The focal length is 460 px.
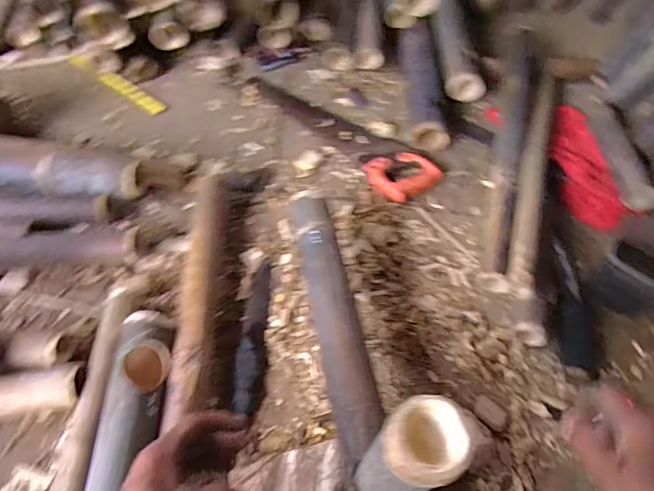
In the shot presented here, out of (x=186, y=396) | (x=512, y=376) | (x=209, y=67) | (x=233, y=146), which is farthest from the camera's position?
(x=209, y=67)

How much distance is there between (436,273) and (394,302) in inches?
3.66

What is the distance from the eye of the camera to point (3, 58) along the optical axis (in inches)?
42.00

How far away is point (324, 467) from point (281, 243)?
37.1cm

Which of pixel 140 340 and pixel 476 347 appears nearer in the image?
pixel 140 340

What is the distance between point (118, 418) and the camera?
574 mm

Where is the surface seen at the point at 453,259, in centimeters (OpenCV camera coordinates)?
(22.5, 2.4, 79.9)

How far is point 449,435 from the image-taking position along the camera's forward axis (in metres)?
0.312

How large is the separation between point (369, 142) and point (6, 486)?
79.9 centimetres

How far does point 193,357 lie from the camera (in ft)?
2.094

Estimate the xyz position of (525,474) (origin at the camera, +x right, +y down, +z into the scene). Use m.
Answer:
(0.269, 0.308, 0.607)

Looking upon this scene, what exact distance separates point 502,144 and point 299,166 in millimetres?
402

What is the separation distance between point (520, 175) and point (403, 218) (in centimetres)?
22.5

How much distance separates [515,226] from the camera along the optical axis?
74.5cm

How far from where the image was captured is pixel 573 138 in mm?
928

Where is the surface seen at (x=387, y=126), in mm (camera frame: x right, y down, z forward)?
(131, -254, 975)

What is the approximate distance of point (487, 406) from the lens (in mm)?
663

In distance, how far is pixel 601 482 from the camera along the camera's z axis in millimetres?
335

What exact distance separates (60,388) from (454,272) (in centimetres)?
60.7

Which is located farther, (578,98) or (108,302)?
(578,98)

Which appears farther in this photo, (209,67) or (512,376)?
(209,67)

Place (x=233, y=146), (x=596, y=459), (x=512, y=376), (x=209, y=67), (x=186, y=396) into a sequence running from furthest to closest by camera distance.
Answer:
(x=209, y=67), (x=233, y=146), (x=512, y=376), (x=186, y=396), (x=596, y=459)

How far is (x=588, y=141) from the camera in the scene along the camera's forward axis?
0.916m
